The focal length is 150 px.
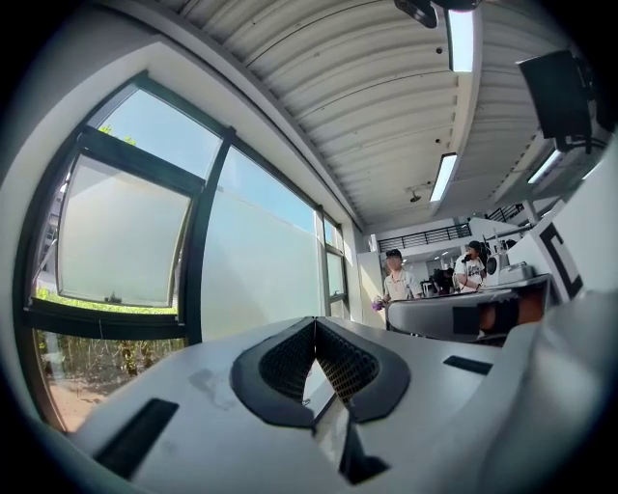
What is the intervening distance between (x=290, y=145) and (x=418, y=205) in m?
3.29

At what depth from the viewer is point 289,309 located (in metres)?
1.41

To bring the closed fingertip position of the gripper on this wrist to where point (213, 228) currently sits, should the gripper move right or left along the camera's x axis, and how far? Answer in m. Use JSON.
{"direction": "left", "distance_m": 0.687}

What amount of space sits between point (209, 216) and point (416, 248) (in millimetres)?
4666

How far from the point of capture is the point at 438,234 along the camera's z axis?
11.106 feet

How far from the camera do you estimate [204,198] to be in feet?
2.50

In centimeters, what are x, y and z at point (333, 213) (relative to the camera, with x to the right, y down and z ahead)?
(42.0, -62.8, 275.0)

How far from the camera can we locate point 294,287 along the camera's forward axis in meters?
1.55

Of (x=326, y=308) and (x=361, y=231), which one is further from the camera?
(x=361, y=231)

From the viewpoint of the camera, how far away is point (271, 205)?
149.6 centimetres

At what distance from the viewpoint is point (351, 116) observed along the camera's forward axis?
1.22 meters

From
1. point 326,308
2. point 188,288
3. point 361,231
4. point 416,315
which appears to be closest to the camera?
point 416,315

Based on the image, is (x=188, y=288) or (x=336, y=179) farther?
(x=336, y=179)

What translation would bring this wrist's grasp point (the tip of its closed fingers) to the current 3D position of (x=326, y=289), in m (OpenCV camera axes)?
(0.207, 0.573, 1.920)

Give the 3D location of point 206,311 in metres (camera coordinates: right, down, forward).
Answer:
(-0.656, 0.405, 0.748)

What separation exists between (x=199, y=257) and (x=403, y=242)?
461.4 centimetres

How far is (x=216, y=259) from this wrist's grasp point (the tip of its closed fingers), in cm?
101.5

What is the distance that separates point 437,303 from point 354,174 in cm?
243.1

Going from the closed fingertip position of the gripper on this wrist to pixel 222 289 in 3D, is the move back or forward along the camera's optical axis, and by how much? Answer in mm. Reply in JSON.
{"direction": "forward", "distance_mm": 771}

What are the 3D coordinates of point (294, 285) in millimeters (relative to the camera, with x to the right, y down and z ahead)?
(-193, 425, 1554)

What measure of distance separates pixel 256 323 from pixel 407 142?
104.39 inches

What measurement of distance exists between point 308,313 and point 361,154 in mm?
2185

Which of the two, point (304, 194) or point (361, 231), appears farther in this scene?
point (361, 231)

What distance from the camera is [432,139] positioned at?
1336 millimetres

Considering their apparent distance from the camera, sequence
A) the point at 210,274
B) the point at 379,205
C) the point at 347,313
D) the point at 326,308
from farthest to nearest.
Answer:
the point at 379,205 → the point at 347,313 → the point at 326,308 → the point at 210,274

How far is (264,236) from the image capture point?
130.6 cm

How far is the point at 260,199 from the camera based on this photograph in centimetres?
135.9
